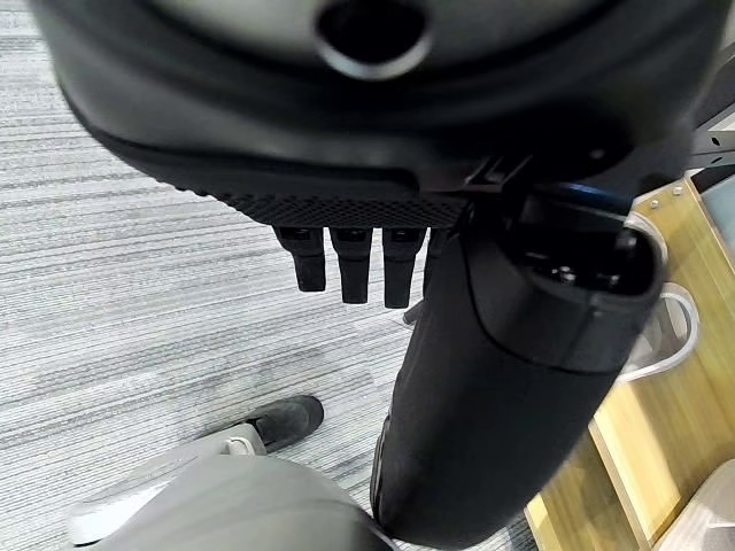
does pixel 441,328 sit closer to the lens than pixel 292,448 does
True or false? True
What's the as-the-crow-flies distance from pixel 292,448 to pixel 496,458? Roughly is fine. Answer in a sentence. Pixel 292,448 and pixel 496,458 are 0.52m apart.
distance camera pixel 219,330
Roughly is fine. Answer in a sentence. Pixel 219,330 appears at a camera distance of 0.53m.
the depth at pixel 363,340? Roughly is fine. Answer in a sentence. Measured from the camera, pixel 363,340 is 0.59m away.
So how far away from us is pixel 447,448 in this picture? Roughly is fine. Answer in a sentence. As far as I can tell, pixel 447,448 is 0.07m from the camera.
